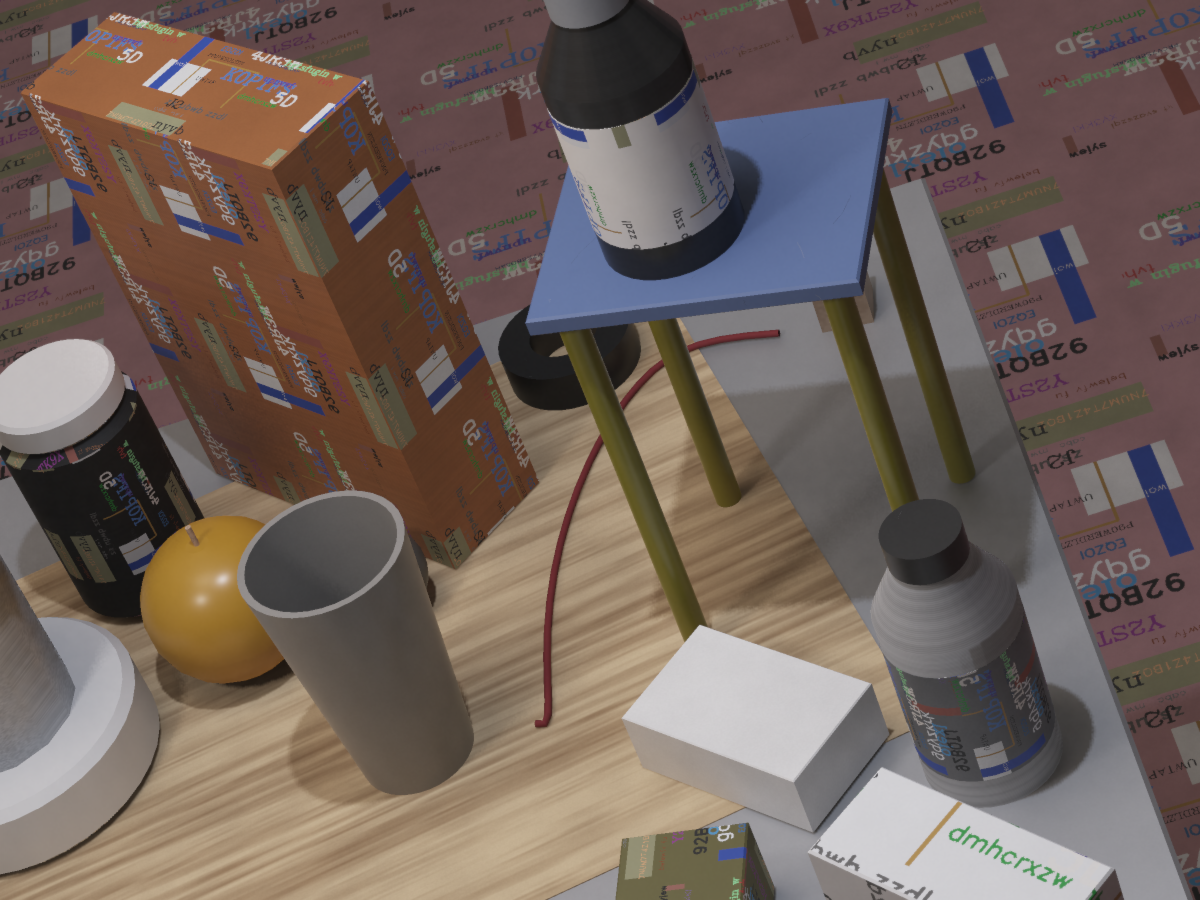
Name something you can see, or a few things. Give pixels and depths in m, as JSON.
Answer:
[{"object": "jar", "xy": [92, 468], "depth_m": 1.344}, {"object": "box", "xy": [284, 276], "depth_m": 1.280}]

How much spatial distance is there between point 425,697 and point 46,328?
1.643 m

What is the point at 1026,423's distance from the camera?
2.351m

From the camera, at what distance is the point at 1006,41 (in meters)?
2.707

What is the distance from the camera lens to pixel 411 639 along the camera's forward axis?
1.225 m

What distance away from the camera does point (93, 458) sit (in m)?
1.341

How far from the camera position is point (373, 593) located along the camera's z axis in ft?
3.932

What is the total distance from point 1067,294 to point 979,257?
93mm

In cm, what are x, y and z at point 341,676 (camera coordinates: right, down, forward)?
(-9.9, 8.7, 122.1)

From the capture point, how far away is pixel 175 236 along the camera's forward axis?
1321 mm

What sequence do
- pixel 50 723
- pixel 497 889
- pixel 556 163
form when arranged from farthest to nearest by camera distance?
pixel 556 163, pixel 50 723, pixel 497 889

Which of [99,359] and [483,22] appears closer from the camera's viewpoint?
[99,359]

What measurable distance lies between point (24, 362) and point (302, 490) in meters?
0.135

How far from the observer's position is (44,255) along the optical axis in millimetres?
2906

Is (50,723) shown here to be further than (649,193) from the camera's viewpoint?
Yes

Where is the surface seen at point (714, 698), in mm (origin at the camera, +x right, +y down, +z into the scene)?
(44, 95, 1221)

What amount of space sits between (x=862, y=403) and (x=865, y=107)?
11.5 cm

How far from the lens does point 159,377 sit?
2.715 metres
